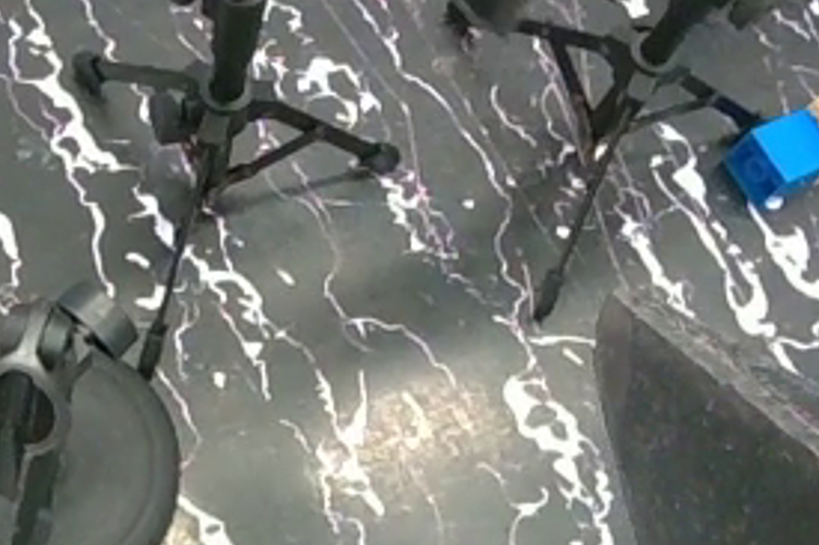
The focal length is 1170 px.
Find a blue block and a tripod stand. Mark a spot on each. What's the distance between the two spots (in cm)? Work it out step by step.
Blue block: pixel (784, 150), depth ~ 58.2 cm
Tripod stand: pixel (204, 105), depth ~ 47.8 cm
Difference in the image plane ~ 28.5 cm
Depth difference = 58.2 - 47.8 = 10.4 cm
Distance = sqrt(difference in the image plane**2 + depth difference**2) = sqrt(28.5**2 + 10.4**2) = 30.3 cm
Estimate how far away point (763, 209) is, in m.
0.603
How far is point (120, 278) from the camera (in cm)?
54.0
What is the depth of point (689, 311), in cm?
57.0
